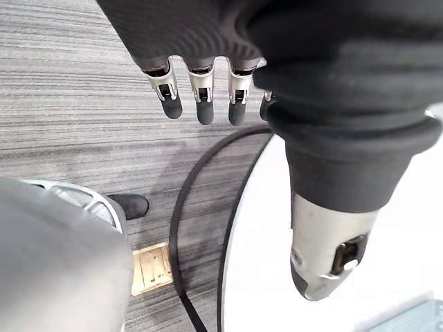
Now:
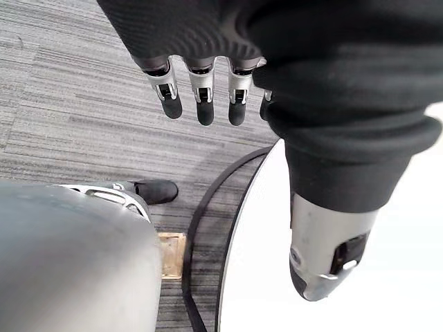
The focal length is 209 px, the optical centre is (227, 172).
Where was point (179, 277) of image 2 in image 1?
[171, 281]
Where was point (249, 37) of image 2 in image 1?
on the gripper
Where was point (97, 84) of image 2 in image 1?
[14, 102]
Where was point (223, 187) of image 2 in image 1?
[193, 187]
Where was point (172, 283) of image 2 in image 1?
[165, 288]
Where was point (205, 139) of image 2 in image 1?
[164, 141]
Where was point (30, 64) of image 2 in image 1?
out of view
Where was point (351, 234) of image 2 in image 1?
on the gripper
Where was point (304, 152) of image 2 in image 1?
on the gripper
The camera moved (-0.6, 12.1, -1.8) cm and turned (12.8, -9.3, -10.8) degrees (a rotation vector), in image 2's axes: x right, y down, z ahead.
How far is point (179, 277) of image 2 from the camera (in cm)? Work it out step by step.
Same point in image 1: (171, 281)
Lens distortion: small
Corrected for the turn = (171, 281) rotated by (-12.8, 9.3, 10.8) degrees = (174, 331)
Parallax in y = 331 - 277 = 54 px
Pixels from centre = 331 - 172 = 159 px
Depth = (focal length * move down - pixels from centre * move ahead) / parallax = (209 * 12.1 - 159 * (-1.8)) / 54 = (2528.9 - (-286.2)) / 54 = 2815.1 / 54 = 52.1 cm
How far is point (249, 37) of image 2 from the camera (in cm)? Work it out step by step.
Same point in image 1: it moves with the camera, so can't triangulate
Depth by eye ≈ 6.4 cm
